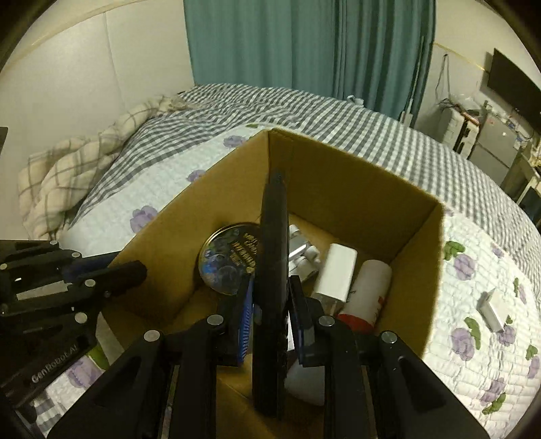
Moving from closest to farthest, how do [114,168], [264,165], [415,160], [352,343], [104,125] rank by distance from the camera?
[352,343]
[264,165]
[114,168]
[415,160]
[104,125]

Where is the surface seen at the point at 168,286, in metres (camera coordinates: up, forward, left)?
(-0.053, 0.166, 0.091)

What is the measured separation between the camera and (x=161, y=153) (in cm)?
31.0

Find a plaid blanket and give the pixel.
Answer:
(67,168)

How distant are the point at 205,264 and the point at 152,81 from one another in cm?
80.9

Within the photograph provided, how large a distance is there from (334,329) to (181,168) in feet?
1.013

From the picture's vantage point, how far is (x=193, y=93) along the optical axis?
650mm

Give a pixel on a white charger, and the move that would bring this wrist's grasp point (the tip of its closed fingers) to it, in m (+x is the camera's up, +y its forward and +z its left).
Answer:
[337, 270], offset (0.000, 0.038, -0.056)

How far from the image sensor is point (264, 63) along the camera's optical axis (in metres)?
1.006

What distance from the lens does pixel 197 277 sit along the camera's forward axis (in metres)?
0.202

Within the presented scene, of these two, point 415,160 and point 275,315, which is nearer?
point 275,315

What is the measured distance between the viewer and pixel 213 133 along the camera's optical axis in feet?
1.353

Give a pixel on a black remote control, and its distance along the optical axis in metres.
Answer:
(274, 257), 0.113 metres

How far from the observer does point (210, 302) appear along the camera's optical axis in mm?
199

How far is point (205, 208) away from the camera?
0.572 ft

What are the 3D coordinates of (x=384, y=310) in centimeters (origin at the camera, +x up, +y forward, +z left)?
(-7.6, 15.6, -10.2)

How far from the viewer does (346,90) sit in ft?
5.752

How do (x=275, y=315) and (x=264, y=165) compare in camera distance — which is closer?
(x=275, y=315)

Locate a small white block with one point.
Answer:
(493, 309)

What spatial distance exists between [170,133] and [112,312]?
0.374 metres

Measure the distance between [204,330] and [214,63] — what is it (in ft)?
3.735

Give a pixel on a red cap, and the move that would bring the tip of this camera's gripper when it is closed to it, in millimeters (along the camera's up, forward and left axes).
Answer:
[356,322], offset (-44, 22, -71)
